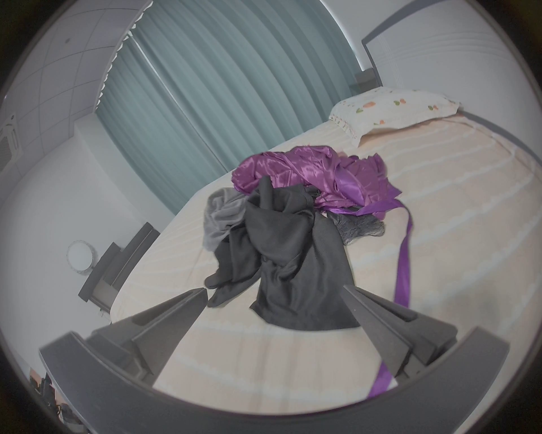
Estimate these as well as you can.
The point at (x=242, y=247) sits 0.259 meters from the camera.
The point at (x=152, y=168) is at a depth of 1.851 meters.
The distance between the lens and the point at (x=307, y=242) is 0.234 meters.
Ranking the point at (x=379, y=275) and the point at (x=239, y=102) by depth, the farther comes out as the point at (x=239, y=102).
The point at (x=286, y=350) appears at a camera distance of 0.137 meters.
